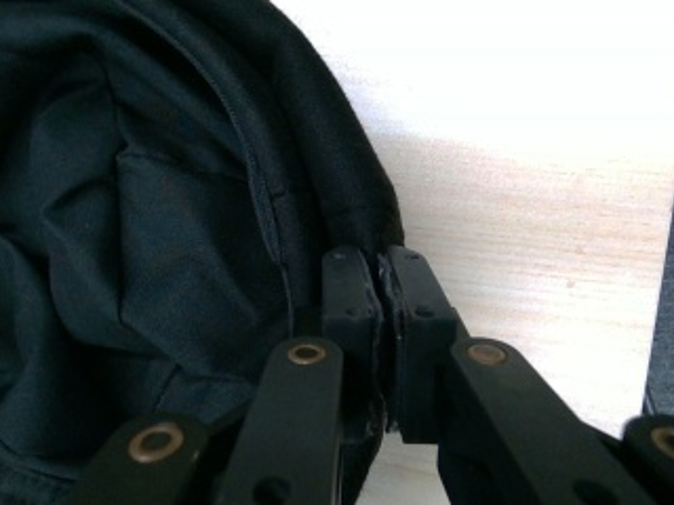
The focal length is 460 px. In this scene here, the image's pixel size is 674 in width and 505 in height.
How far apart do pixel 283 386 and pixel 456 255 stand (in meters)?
0.11

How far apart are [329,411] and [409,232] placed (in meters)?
0.11

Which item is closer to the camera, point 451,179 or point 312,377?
point 312,377

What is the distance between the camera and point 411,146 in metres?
0.16

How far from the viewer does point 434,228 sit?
16.3 centimetres

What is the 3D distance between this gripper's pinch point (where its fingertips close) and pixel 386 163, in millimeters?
65

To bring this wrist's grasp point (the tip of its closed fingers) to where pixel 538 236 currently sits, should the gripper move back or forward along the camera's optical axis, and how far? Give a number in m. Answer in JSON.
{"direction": "forward", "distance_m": 0.046}

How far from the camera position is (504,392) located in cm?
6.5

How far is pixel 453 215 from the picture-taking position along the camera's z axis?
162mm

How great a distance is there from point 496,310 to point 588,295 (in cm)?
3.1

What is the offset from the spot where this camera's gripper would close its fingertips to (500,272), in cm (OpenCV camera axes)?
(5.0, 0.1, 4.9)

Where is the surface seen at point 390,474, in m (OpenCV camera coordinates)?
(0.020, 0.083, 0.171)

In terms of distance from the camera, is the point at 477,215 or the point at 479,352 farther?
the point at 477,215

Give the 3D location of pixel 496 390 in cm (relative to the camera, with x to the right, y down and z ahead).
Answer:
(2.3, 2.0, 6.5)

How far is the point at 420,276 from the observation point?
0.09 m

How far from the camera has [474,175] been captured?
0.16 meters

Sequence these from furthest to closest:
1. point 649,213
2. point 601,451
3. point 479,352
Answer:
point 649,213 → point 479,352 → point 601,451

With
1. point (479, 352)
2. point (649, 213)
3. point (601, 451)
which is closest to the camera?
point (601, 451)

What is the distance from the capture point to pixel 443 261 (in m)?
0.16

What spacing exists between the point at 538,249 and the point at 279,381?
12.2cm

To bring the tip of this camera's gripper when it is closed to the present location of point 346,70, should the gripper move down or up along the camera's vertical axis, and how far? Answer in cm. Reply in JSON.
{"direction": "up", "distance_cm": 7.2}

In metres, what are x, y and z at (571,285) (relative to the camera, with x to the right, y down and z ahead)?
(0.081, 0.011, 0.158)

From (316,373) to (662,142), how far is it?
148mm

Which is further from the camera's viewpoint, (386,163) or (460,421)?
(386,163)

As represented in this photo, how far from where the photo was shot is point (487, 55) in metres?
0.16

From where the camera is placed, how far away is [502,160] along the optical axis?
0.520 ft
